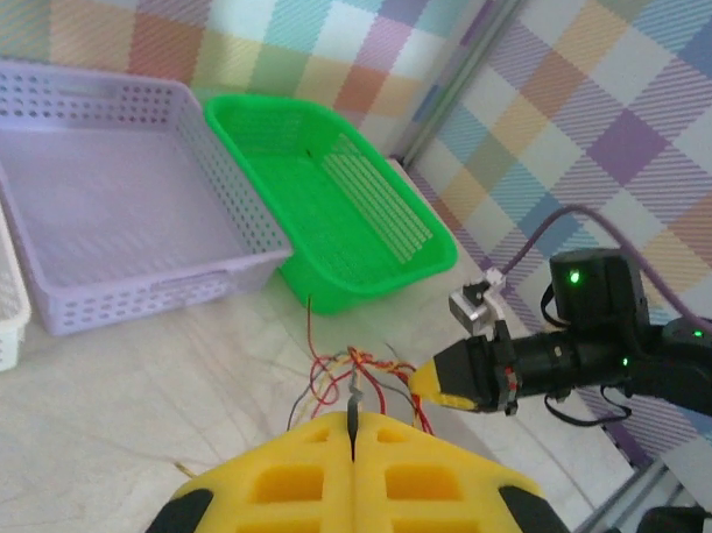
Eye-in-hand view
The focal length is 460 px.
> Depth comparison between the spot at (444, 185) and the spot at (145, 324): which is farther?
Comparing the spot at (444, 185) with the spot at (145, 324), the object at greater depth is the spot at (444, 185).
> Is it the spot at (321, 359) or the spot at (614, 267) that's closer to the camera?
Looking at the spot at (321, 359) and the spot at (614, 267), what sits nearer the lens is the spot at (614, 267).
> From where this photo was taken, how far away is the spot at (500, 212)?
The spot at (500, 212) has a depth from the camera of 89.8 centimetres.
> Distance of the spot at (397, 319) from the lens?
The picture puts the spot at (397, 319) at a depth of 65.1 centimetres.
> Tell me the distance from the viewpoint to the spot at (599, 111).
Seen from the camera, the spot at (599, 111) lies at a depth of 74.8 centimetres.
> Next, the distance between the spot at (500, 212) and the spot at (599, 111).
The 3D distance between the spot at (500, 212) and the spot at (599, 111) comes to 24.1 centimetres.
